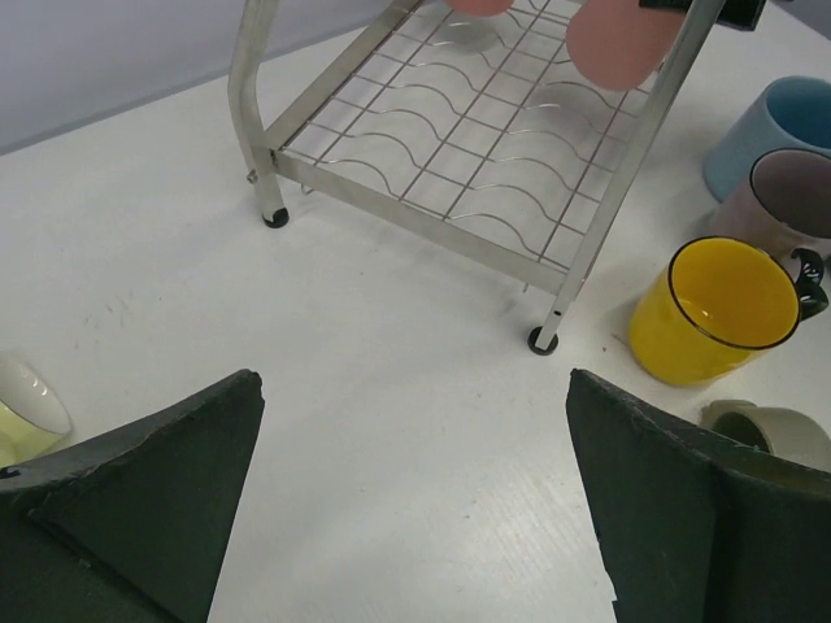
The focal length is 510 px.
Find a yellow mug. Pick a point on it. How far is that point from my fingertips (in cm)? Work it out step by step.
Where the fingertips would meet: at (416, 378), depth ≈ 14.9 cm
Yellow mug: at (722, 305), depth ≈ 39.8 cm
Forward = object depth - fingertip depth = 39.8 - 14.9 = 24.9 cm
Right of the fingertips ≈ 24.2 cm
Down from the fingertips ≈ -2.7 cm
Straight-line distance = sqrt(forward^2 + right^2 + down^2) = sqrt(24.9^2 + 24.2^2 + (-2.7)^2) = 34.8 cm
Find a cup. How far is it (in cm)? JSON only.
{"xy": [762, 214], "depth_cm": 37.3}
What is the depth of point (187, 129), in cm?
52.2
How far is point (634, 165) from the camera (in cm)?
24.9
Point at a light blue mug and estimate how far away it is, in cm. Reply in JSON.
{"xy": [788, 117], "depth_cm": 45.9}
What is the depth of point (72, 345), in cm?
41.0
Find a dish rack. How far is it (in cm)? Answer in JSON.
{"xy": [457, 126], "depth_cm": 52.6}
